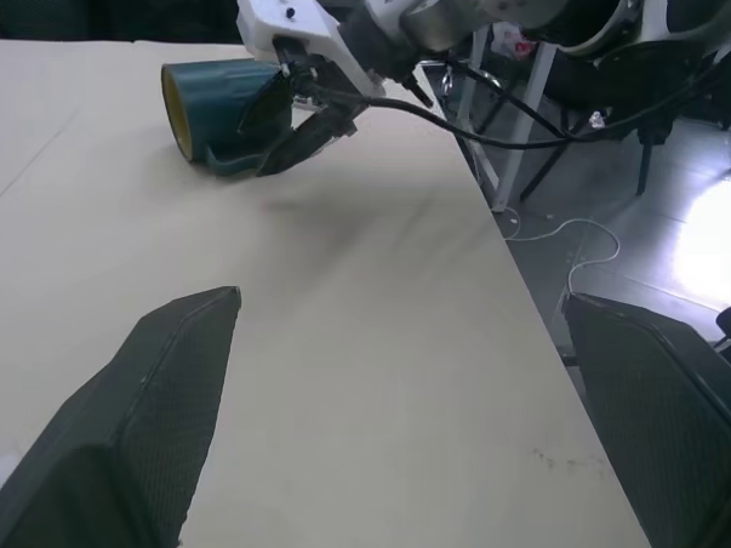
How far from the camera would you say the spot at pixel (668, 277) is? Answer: Approximately 139.1 cm.
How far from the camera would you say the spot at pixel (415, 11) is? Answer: Approximately 31.9 cm.
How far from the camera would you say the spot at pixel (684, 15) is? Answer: Approximately 29.6 cm.
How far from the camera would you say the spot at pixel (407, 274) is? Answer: Approximately 35.0 cm.
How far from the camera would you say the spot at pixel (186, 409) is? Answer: Approximately 7.3 cm.
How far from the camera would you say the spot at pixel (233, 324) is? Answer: Approximately 10.1 cm.
